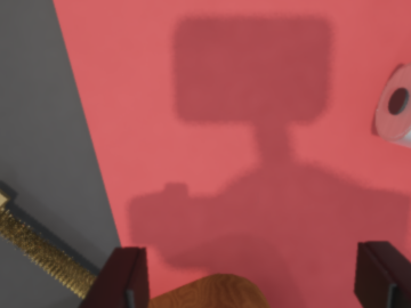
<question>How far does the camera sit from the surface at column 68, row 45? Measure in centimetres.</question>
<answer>Its depth is about 14.6 centimetres.</answer>
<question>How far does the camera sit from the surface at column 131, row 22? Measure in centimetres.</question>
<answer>Its depth is about 14.2 centimetres.</answer>
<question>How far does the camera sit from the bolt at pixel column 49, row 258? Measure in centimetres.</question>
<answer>Its depth is about 16.7 centimetres.</answer>
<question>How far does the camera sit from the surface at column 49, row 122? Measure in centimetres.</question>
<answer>Its depth is about 15.9 centimetres.</answer>
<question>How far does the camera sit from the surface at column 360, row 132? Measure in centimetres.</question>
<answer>Its depth is about 15.7 centimetres.</answer>
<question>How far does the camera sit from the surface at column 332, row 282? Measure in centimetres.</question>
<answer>Its depth is about 18.3 centimetres.</answer>
